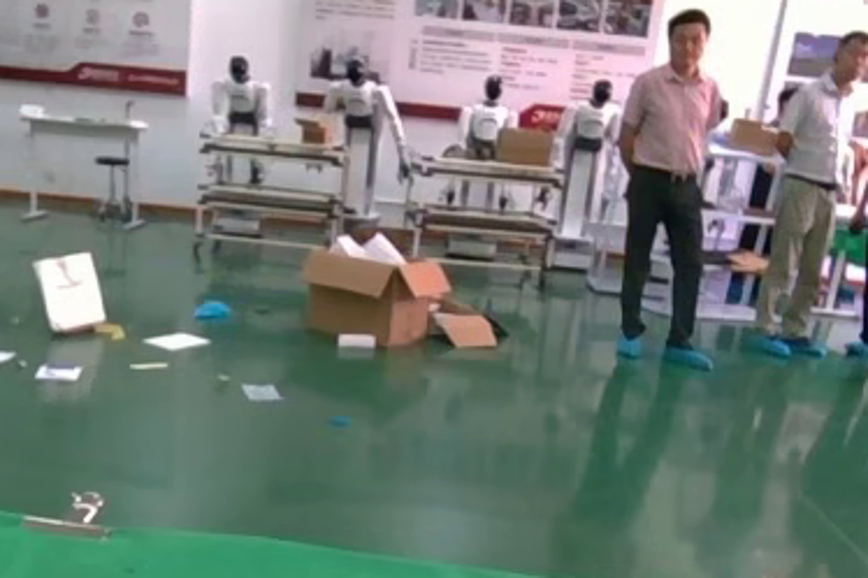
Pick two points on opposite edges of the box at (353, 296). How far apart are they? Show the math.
Physical size ≈ 58.0 cm
Endpoints: (309, 292), (429, 305)
Size in the image = √((429 - 309)² + (305 - 292)²) = 121 px
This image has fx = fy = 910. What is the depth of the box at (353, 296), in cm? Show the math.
Distance = focal length × physical size / size in the image = 910 × 58.0 / 121 = 436.2 cm
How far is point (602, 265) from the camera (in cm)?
588.6
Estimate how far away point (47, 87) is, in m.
6.085
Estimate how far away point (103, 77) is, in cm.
604.3
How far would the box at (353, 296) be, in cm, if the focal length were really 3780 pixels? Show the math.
Distance = focal length × physical size / size in the image = 3780 × 58.0 / 121 = 1811.9 cm
